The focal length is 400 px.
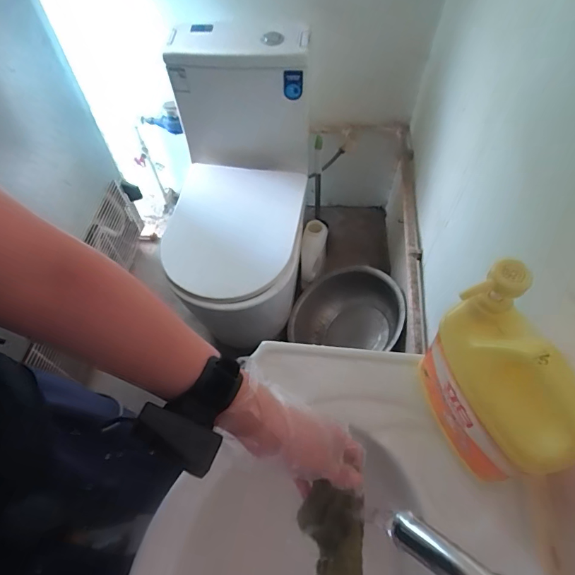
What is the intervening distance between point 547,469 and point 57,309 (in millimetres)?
381

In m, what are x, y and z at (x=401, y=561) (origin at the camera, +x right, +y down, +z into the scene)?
(0.133, 0.321, 0.472)

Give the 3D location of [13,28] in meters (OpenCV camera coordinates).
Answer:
(-0.594, -0.561, 0.874)

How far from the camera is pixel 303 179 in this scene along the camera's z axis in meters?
1.17

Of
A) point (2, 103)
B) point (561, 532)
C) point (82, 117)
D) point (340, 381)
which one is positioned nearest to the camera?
point (561, 532)

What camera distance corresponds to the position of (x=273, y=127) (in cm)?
128.3

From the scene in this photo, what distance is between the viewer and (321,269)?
1.40 m

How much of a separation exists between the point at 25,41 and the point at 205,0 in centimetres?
42.7

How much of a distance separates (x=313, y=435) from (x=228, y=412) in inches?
3.09

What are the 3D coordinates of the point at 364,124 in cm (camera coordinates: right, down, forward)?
(25.9, -54.5, 135.1)

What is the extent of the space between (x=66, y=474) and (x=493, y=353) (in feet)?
1.29

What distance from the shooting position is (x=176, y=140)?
1.42m

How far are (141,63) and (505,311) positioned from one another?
1314 millimetres

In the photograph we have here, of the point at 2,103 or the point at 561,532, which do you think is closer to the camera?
the point at 561,532

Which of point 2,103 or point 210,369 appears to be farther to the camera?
point 2,103

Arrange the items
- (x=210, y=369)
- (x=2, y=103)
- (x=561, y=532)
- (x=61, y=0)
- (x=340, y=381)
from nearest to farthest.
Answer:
(x=210, y=369) → (x=561, y=532) → (x=340, y=381) → (x=2, y=103) → (x=61, y=0)

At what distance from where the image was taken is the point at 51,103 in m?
0.99

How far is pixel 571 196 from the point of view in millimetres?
1268

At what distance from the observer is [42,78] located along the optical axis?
3.134ft

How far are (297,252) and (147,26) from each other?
0.77m

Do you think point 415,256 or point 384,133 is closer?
point 415,256

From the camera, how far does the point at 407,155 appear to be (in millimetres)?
1267

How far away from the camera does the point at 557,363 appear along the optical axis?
280 mm
